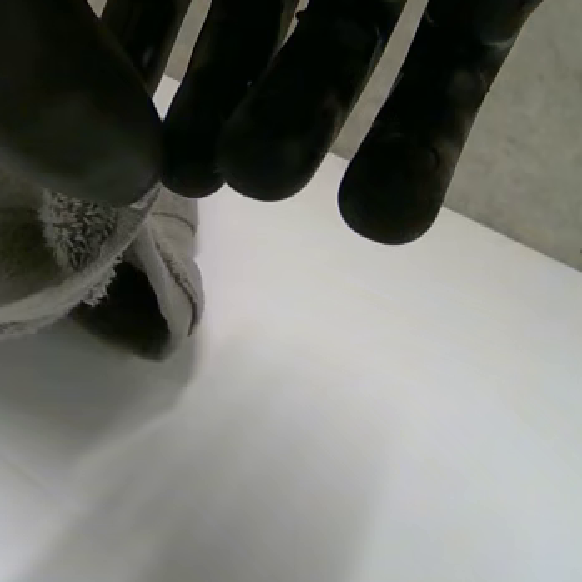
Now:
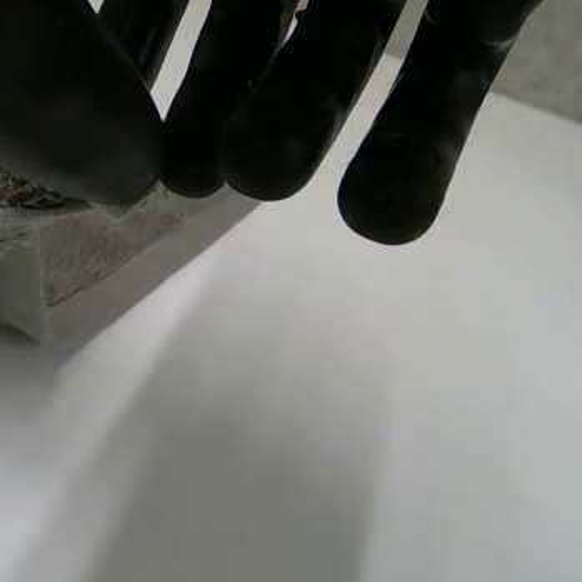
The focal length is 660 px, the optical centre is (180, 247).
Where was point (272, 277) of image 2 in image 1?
[428, 526]
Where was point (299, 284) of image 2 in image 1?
[459, 539]
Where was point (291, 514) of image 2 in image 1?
out of view
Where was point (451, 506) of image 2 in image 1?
out of view
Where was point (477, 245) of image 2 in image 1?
out of view
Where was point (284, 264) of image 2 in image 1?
[440, 508]
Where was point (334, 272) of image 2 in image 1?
[498, 527]
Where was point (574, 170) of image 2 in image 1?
out of view
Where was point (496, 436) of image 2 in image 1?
out of view
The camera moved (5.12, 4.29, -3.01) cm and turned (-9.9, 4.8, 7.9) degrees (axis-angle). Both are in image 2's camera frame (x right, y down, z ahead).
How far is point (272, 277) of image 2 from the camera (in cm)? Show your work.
In image 1: (428, 526)
Lens distortion: small
With the camera's turn undone = (428, 526) rotated by (9.9, -4.8, -7.9) degrees = (382, 365)
Parallax in x = 382 - 272 = 110 px
Pixels from centre = 382 - 180 = 202 px
Depth = (focal length · move right - pixels from centre · move ahead) / parallax = (660 · 5.12 - 202 · (-3.01)) / 110 = (3379.2 - (-608.02)) / 110 = 3987.22 / 110 = 36.2 cm
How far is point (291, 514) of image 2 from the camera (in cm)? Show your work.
In image 1: out of view, so can't triangulate
Depth by eye ≈ 25.5 cm
